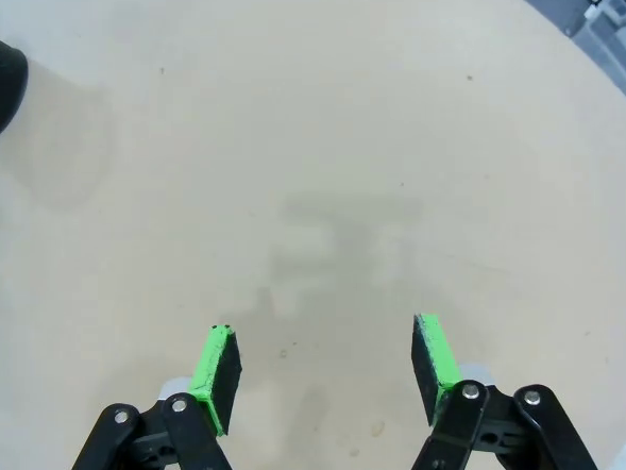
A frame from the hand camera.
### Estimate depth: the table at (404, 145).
21.5 cm

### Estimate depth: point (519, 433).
8.0 cm

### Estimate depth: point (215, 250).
21.7 cm

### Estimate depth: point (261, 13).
21.8 cm

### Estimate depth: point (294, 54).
21.7 cm

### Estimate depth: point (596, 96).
21.2 cm

